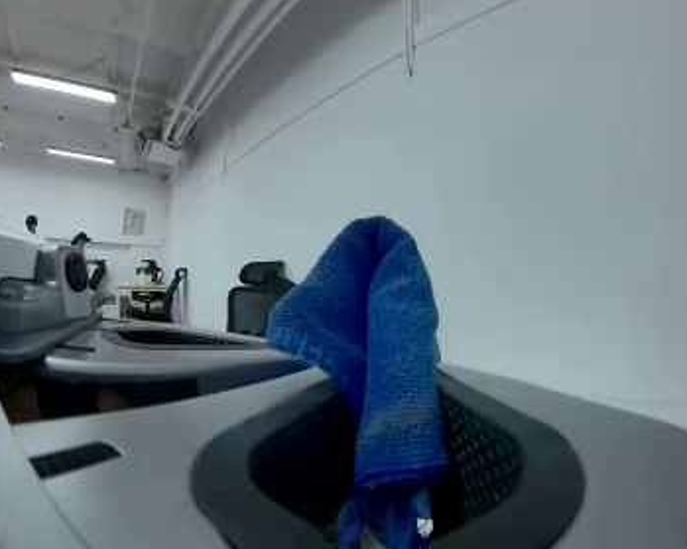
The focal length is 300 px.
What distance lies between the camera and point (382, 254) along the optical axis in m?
0.114

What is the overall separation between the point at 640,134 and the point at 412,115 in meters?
0.844

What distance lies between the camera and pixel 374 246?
0.377ft

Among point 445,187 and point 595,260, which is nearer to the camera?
point 595,260

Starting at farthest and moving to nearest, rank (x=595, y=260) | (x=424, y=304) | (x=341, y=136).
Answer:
(x=341, y=136) → (x=595, y=260) → (x=424, y=304)

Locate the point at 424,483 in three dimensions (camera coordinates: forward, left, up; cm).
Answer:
(7.7, -2.0, -6.0)

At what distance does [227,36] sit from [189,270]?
9.722ft

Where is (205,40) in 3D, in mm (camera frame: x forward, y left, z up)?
(1903, 1207, 1806)

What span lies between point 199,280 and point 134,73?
2.330m

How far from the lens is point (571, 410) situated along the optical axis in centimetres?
6.2

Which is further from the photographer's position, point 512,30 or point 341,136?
point 341,136

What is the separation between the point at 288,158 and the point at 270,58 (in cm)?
116.0

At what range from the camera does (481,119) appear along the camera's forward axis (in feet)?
2.813

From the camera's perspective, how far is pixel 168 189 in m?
5.305

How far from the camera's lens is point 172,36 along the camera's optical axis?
238.5 centimetres

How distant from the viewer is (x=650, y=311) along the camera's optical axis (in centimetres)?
52.8

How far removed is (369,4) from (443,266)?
151.8 cm

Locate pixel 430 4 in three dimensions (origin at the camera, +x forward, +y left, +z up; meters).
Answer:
(0.959, -0.349, 1.202)

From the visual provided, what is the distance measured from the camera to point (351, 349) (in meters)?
0.100

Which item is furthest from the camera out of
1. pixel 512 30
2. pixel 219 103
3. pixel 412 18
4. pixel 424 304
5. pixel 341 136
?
pixel 219 103

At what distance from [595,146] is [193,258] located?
159.53 inches

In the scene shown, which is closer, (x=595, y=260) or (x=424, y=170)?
(x=595, y=260)

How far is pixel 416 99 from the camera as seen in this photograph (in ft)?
3.498
